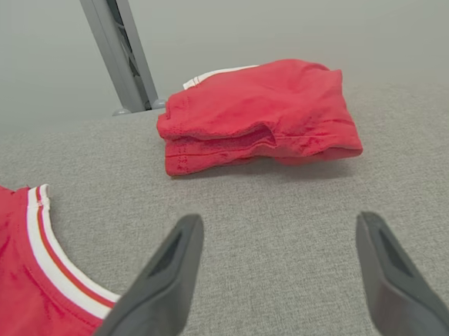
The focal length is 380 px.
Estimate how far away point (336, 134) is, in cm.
26.5
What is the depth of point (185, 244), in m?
0.093
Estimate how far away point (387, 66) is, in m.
0.759
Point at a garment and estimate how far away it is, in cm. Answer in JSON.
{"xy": [263, 111], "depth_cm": 28.2}
